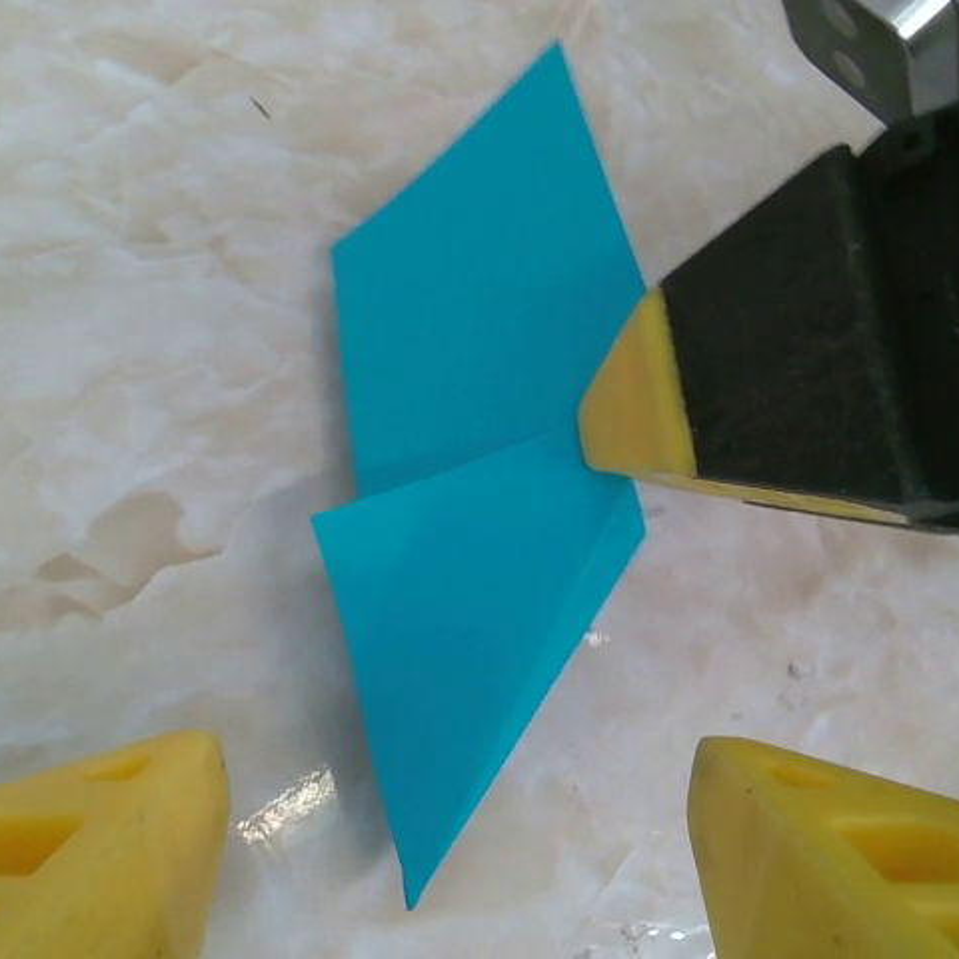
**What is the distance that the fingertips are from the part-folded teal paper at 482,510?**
Roughly 8.6 centimeters.

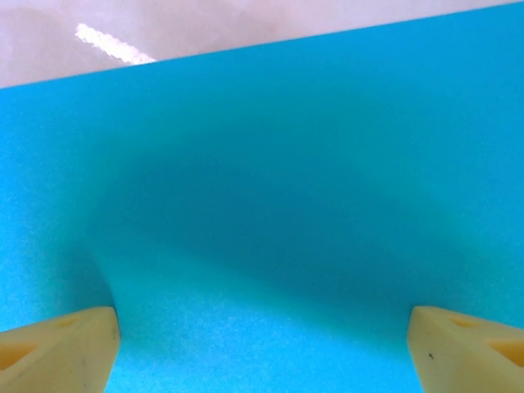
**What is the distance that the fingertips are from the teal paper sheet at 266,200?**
Roughly 3.7 centimeters.

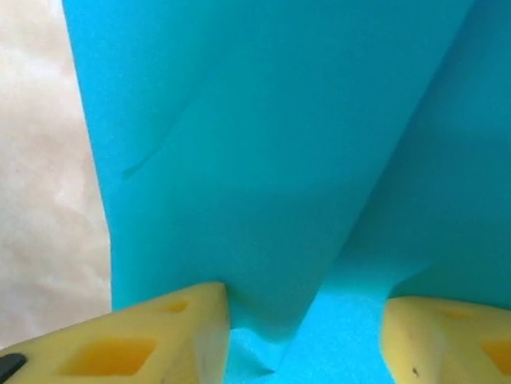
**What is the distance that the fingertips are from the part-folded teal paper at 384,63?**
Roughly 5.3 centimeters.

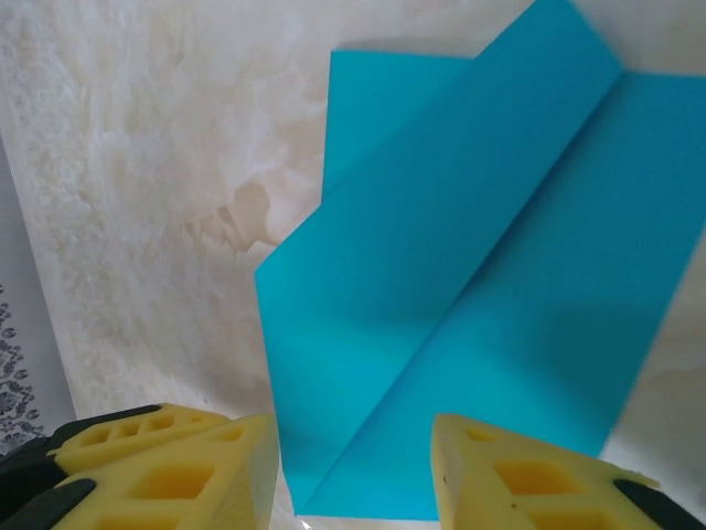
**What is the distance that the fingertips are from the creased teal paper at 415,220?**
Roughly 5.3 centimeters.

